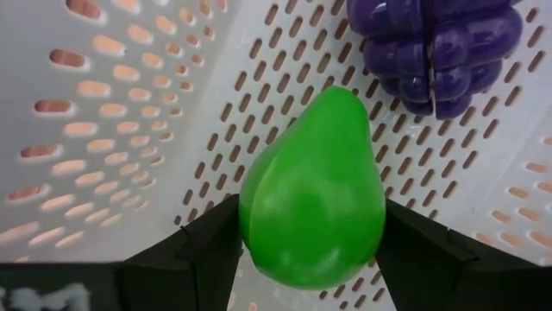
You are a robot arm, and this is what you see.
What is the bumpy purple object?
Looks like toy grapes
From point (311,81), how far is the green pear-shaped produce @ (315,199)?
About 2.4 inches
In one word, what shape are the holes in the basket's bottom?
Oblong
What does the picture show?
A gripper is at a shiny green pear-shaped object in a white perforated basket, with a bumpy purple object nearby.
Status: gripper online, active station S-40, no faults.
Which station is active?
The active station is S-40.
